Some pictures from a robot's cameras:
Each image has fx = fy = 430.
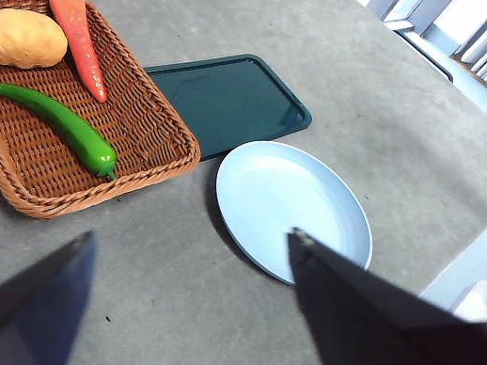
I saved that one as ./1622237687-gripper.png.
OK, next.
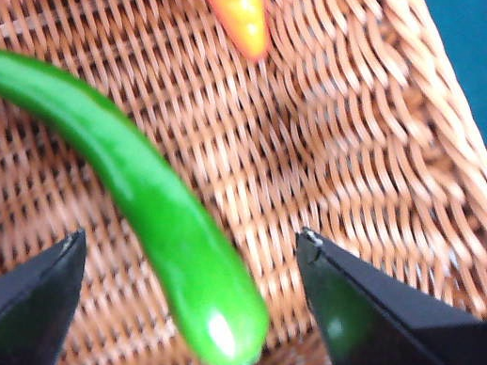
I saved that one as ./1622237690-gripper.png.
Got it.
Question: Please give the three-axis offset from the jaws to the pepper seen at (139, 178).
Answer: 2 centimetres to the left, then 1 centimetre up, then 2 centimetres forward

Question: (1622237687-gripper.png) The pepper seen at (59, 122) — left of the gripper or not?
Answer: Yes

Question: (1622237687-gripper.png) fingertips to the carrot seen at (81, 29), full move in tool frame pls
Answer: 13 centimetres to the left, then 4 centimetres up, then 40 centimetres forward

